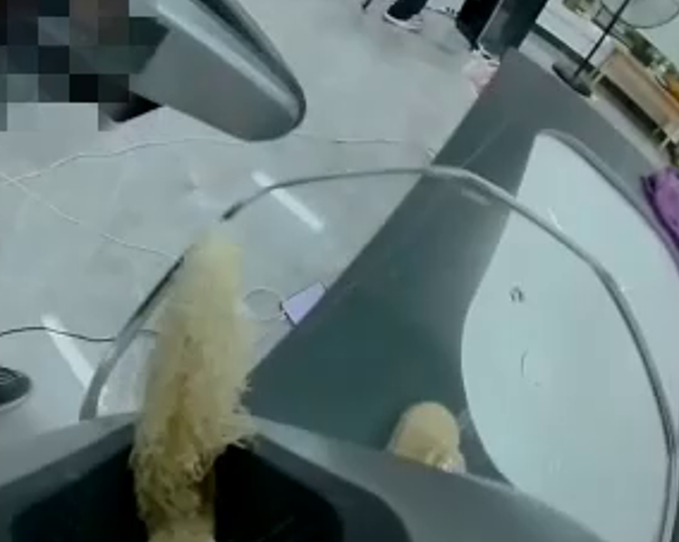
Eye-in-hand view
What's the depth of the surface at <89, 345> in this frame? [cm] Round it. 77
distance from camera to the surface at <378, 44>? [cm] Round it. 209
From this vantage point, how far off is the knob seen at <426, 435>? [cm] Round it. 19
